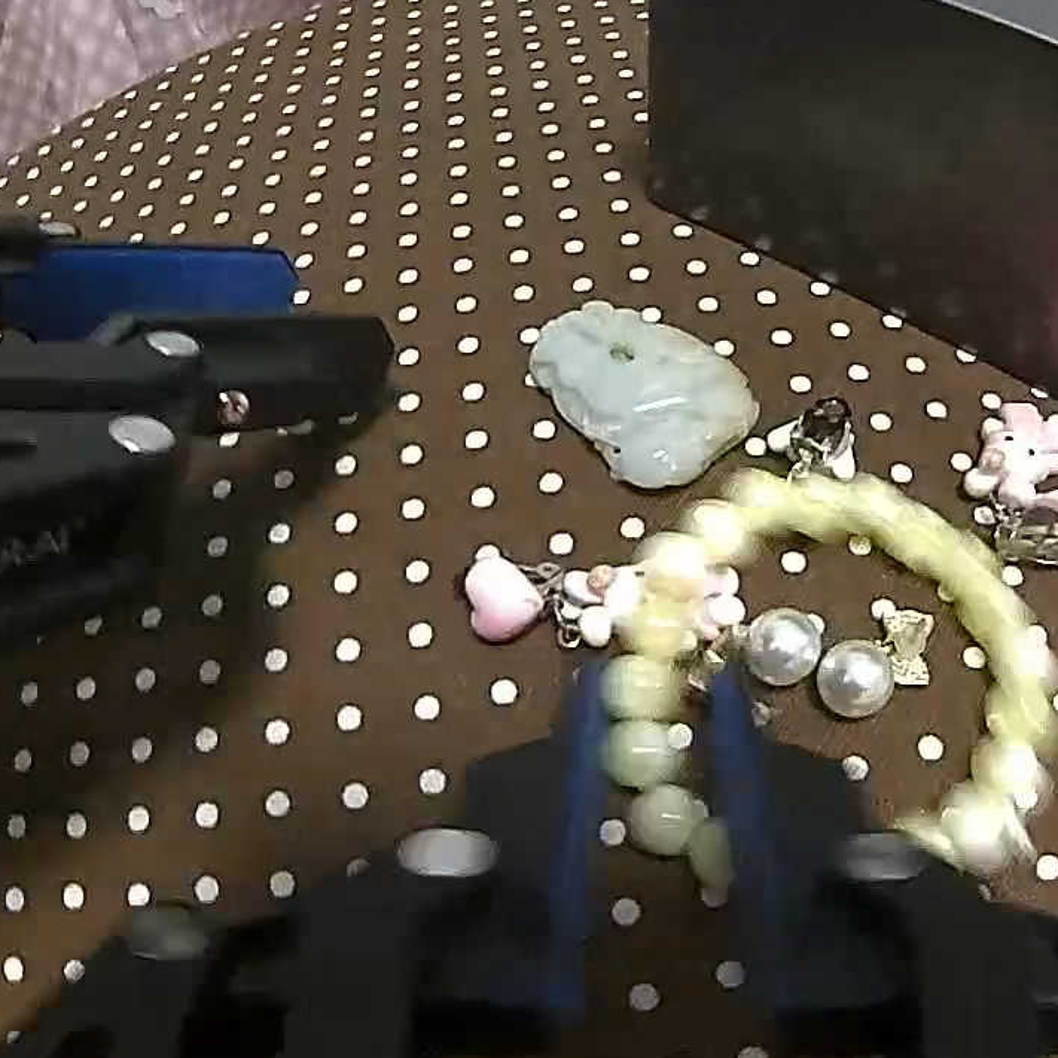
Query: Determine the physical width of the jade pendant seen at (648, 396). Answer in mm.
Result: Approximately 28 mm.
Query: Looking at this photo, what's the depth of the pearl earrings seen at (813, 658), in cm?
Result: I'd say 13.1 cm.
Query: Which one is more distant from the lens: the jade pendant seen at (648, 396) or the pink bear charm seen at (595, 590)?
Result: Farther: the jade pendant
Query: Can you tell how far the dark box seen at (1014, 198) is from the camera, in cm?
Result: Around 14.8 cm.
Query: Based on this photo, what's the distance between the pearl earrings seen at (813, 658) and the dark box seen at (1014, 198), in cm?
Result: About 8.6 cm.
